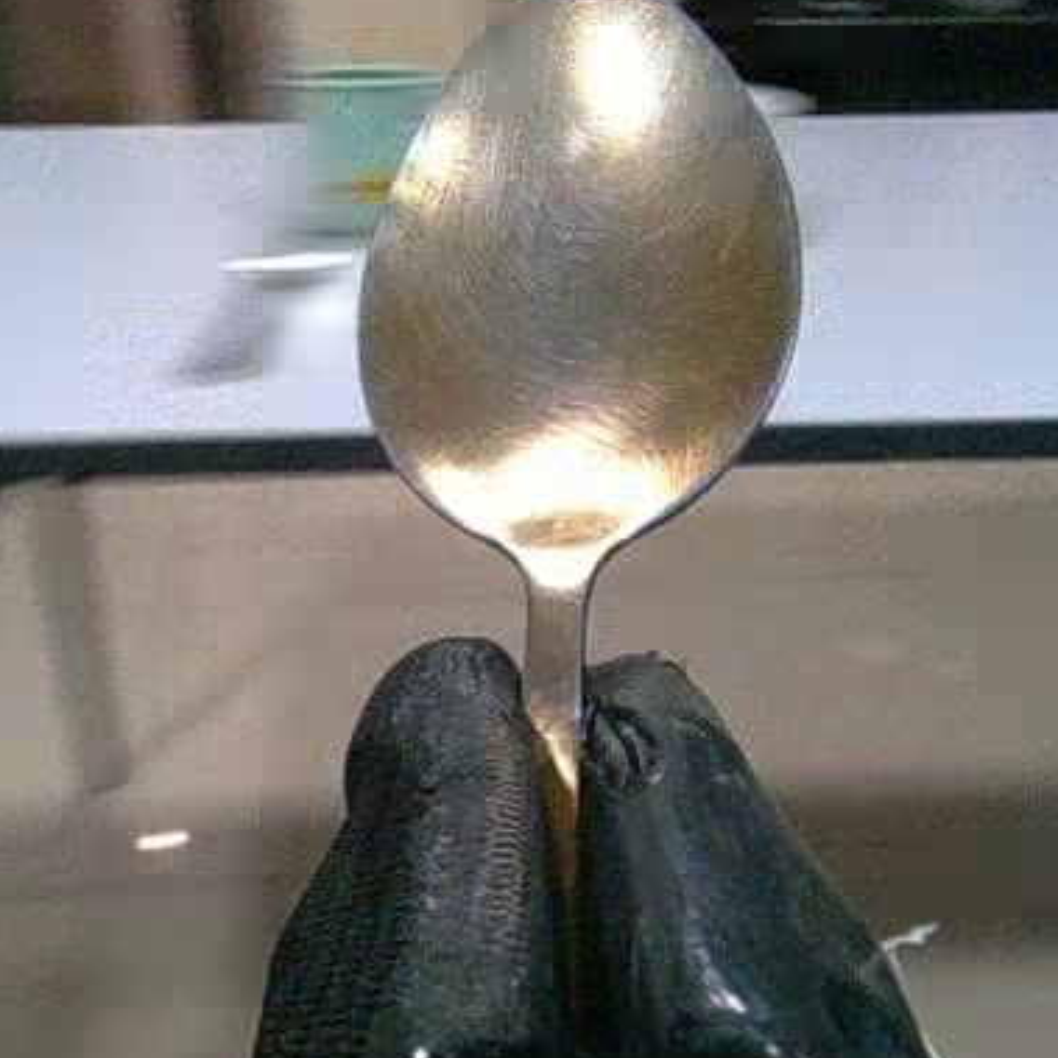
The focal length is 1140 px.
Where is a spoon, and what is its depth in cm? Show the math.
Position in the image: (579, 255)
Endpoints: (360, 352), (708, 490)
Span in pixels = sqrt((708 - 360)^2 + (490 - 352)^2) = 374 px
True span ≈ 3.9 cm
Depth = focal length * true span / span in pixels = 1140 * 3.9 / 374 = 11.9 cm
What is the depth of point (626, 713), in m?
0.088
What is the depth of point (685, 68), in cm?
11.7
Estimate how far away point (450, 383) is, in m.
0.117
